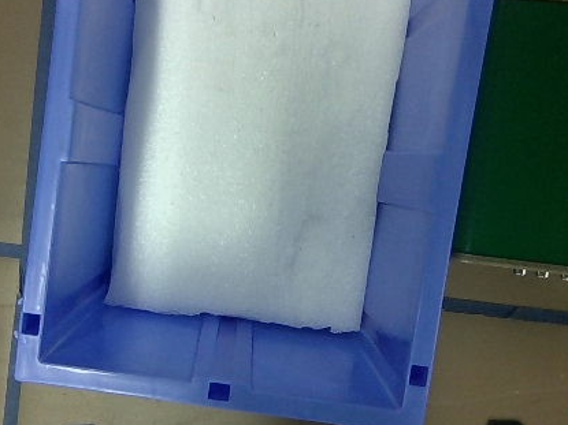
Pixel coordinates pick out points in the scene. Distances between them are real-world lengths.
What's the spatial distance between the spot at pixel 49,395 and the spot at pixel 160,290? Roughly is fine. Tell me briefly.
Roughly 12cm.
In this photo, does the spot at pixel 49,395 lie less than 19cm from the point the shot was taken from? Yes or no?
No
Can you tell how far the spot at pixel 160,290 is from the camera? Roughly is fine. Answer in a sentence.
The spot at pixel 160,290 sits about 41cm away.
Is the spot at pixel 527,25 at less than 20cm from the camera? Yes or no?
No
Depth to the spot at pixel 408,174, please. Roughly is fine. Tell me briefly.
35cm or so.
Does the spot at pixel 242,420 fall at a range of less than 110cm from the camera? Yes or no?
Yes
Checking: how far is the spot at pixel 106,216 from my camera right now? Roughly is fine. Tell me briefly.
Looks like 39cm.
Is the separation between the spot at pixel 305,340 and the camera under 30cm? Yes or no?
No
